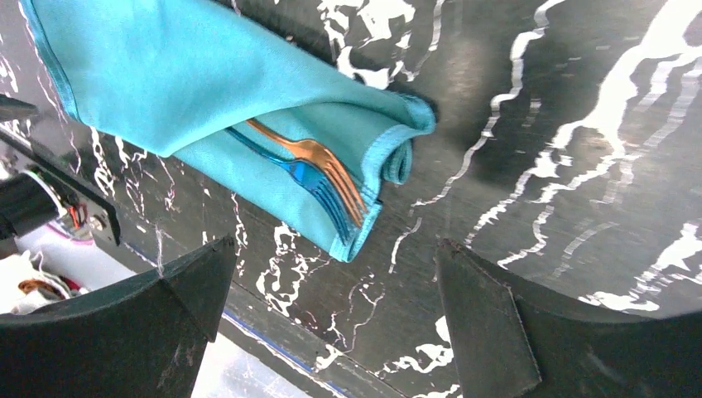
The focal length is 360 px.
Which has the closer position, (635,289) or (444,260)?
(444,260)

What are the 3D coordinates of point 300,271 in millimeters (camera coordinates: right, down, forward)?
(-41, 55, 287)

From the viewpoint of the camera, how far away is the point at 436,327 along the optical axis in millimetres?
247

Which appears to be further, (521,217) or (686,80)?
(521,217)

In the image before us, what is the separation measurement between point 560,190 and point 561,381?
0.383ft

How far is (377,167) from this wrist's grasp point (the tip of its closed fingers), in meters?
0.04

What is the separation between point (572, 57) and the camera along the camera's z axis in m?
0.13

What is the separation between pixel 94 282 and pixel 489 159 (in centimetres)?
64.6

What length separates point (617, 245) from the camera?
6.32 inches

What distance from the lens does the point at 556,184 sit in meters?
0.16

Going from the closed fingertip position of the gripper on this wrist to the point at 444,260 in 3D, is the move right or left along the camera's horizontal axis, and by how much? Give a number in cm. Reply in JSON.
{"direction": "right", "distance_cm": 4.3}

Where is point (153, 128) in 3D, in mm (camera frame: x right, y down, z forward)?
(-133, -50, 239)

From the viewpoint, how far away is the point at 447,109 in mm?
163

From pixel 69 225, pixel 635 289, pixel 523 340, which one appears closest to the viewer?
pixel 523 340

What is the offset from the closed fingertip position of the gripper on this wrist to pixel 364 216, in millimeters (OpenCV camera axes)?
(15, -10, 51)

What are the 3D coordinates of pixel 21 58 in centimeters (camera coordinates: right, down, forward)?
(-28.4, -12.4, 30.7)

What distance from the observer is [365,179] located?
17.8 cm

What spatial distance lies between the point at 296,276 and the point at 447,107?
0.19 metres

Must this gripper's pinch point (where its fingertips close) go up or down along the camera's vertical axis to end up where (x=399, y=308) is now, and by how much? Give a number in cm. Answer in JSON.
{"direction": "down", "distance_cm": 5.7}

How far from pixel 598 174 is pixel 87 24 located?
0.912ft

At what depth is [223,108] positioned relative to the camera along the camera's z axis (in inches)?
7.79

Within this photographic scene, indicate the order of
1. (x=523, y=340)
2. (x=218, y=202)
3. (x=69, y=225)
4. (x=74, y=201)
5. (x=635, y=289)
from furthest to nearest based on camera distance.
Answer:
(x=69, y=225)
(x=74, y=201)
(x=218, y=202)
(x=635, y=289)
(x=523, y=340)

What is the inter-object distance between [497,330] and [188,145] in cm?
21.5

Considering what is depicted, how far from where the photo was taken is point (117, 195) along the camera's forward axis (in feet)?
1.20

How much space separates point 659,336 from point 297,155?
180mm

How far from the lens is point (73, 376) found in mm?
62

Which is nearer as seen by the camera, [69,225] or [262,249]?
[262,249]
